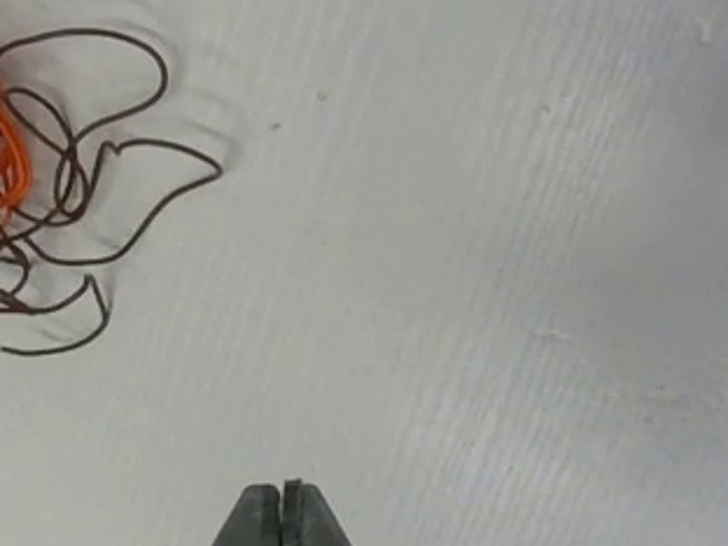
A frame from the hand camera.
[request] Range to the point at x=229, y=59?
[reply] 29.5 cm
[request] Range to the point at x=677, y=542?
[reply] 27.5 cm
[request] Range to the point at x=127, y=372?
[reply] 32.8 cm
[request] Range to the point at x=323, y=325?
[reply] 30.0 cm
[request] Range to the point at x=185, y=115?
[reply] 30.3 cm
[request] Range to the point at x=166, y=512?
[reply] 33.3 cm
